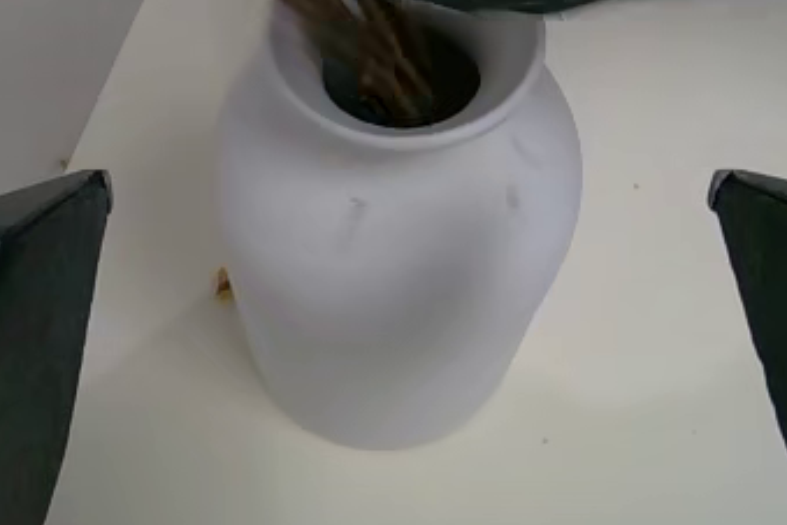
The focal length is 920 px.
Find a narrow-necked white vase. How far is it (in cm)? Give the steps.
Pixel: (395, 254)
Opposite edges: (221, 228), (572, 228)
Size in the image = 572 − 221 = 351 px
True size ≈ 6.3 cm
Depth = focal length × true size / size in the image = 920 × 6.3 / 351 = 16.5 cm
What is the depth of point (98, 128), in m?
0.304
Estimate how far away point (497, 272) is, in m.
0.160
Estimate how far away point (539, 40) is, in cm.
14.2
